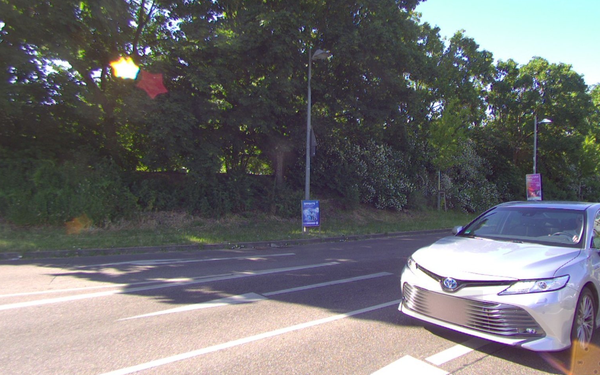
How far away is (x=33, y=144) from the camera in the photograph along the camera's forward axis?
47.2 ft

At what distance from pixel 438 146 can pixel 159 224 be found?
1612cm

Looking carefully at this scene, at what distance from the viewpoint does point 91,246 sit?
32.7ft

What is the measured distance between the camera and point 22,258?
912 cm

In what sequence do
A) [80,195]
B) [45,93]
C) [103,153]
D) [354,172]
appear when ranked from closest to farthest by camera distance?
[80,195] < [45,93] < [103,153] < [354,172]

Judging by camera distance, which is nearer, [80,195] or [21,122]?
[80,195]

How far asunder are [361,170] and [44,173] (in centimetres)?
1358

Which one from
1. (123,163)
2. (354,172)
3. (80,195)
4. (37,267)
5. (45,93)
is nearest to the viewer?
(37,267)

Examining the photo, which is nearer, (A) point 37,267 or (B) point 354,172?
(A) point 37,267

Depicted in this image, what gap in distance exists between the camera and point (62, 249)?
9601 mm

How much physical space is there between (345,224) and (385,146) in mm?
9344

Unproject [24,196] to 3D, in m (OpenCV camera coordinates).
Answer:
(-8.04, 0.27, 11.77)

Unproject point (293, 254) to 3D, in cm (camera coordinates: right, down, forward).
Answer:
(-15, 164, 999)

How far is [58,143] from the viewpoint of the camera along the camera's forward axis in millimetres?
14653

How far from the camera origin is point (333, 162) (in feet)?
66.2

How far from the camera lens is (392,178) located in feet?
65.3

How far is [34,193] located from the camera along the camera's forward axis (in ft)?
39.9

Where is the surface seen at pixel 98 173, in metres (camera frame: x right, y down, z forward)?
(-6.75, -0.45, 13.43)

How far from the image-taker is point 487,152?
29.8 m

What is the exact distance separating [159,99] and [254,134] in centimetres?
410

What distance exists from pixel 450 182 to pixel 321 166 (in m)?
9.78

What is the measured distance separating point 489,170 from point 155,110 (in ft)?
81.0

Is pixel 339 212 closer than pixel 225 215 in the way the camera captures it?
No
